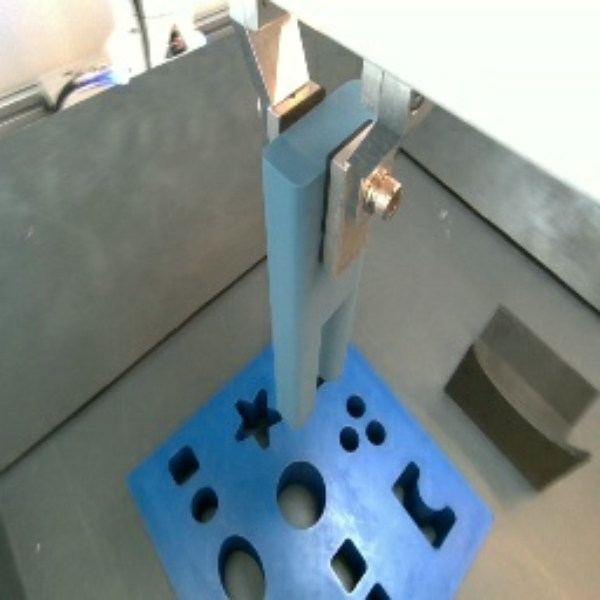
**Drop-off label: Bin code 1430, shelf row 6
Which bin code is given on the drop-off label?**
Bin code 1430

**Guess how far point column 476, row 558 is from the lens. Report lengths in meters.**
0.346

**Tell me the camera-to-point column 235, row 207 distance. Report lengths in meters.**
0.473

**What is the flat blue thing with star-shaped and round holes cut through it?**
A board with shaped cutouts

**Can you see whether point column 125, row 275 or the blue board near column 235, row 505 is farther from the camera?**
point column 125, row 275

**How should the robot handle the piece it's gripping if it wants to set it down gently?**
Lower it slowly before opening the jaws

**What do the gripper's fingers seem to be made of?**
The gripper's fingers seem to be made of metal.

